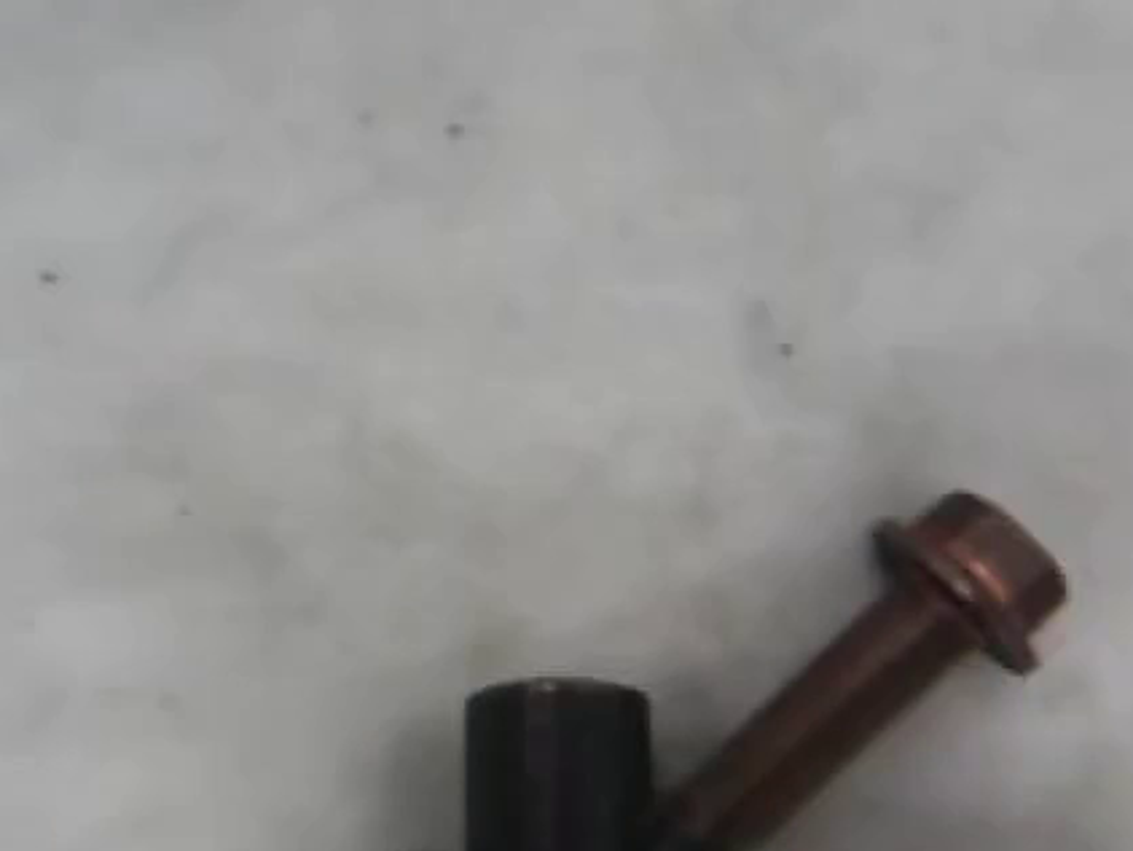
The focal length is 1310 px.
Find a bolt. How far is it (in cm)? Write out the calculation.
Position in the image: (852, 704)
Endpoints: (772, 833), (1013, 521)
Size in pixels = sqrt((1013 - 772)**2 + (833 - 521)**2) = 394 px
True size ~ 3.8 cm
Distance = focal length * true size / size in pixels = 1310 * 3.8 / 394 = 12.6 cm
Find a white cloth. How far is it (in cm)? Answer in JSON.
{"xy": [97, 404], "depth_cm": 12.9}
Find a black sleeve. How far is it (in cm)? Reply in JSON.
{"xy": [557, 790], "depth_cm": 11.5}
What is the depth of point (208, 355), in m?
0.129
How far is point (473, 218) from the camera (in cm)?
13.1
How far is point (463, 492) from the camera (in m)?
0.134
